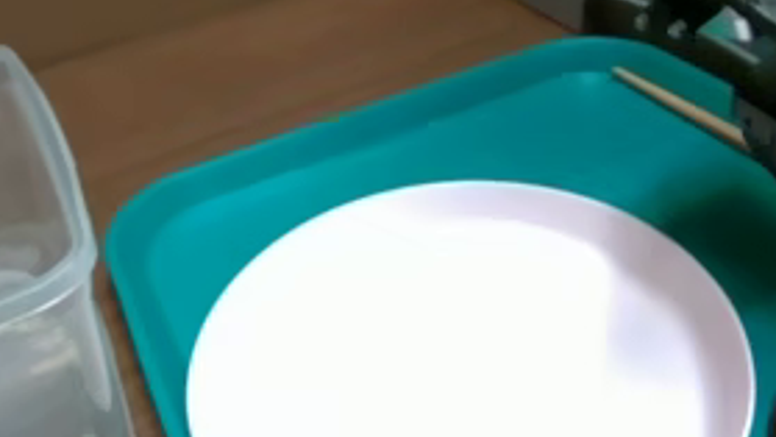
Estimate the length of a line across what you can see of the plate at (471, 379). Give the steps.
Physical size ~ 18.3 cm
Opposite edges: (187, 380), (755, 389)
Size in the image = sqrt((755 - 187)**2 + (389 - 380)**2) = 568 px
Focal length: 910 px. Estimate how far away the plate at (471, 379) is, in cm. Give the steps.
Depth = focal length * physical size / size in the image = 910 * 18.3 / 568 = 29.3 cm
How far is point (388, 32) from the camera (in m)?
0.58
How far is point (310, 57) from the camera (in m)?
0.56
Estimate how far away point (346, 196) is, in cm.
42.4
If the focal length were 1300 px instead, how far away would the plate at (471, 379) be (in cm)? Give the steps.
Depth = focal length * physical size / size in the image = 1300 * 18.3 / 568 = 41.9 cm
